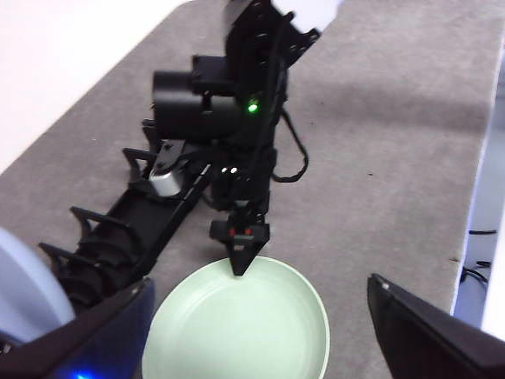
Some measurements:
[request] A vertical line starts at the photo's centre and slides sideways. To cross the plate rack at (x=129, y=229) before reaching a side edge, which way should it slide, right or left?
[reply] Left
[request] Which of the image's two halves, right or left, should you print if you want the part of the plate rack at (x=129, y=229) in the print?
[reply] Left
